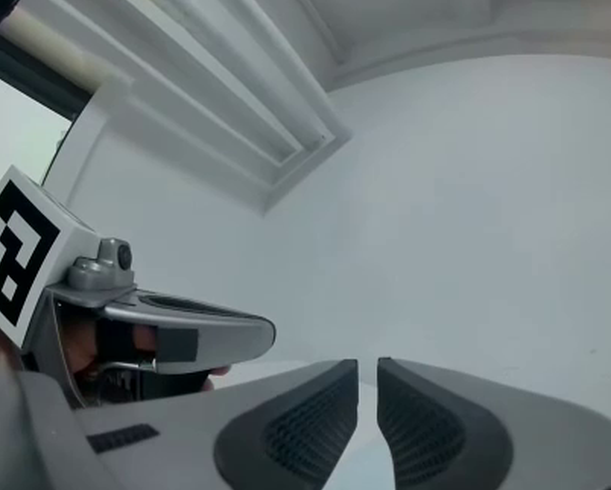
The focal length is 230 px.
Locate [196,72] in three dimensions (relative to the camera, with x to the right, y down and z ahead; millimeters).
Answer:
(-646, -934, 1099)

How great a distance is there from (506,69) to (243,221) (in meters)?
1.636

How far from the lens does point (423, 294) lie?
722 millimetres

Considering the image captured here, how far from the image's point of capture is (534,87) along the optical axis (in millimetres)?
563

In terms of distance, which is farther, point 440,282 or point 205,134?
point 205,134

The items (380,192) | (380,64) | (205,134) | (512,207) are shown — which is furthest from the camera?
(380,64)

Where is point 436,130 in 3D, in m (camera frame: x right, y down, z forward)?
(0.556, -0.521, 0.840)

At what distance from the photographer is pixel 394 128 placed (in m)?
0.995

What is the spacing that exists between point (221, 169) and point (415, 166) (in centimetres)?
104.9

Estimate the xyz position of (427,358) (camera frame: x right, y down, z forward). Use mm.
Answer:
(398, 391, 651)

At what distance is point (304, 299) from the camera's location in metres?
1.075

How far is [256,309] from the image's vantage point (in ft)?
4.224

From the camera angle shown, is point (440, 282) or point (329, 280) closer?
point (440, 282)

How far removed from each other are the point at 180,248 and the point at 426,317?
116.4cm

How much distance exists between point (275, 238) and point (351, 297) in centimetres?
60.6

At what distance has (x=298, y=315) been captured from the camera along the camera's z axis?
1.074m

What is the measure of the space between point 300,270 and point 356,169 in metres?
0.567

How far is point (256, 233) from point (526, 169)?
4.634 ft

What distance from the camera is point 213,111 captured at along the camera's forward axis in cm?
125.9

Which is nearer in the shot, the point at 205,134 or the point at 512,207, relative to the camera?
the point at 512,207

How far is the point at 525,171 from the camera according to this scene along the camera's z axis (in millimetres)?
561

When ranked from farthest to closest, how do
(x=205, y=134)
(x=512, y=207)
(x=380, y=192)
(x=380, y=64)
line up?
(x=380, y=64) > (x=205, y=134) > (x=380, y=192) > (x=512, y=207)

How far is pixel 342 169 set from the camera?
3.734 ft
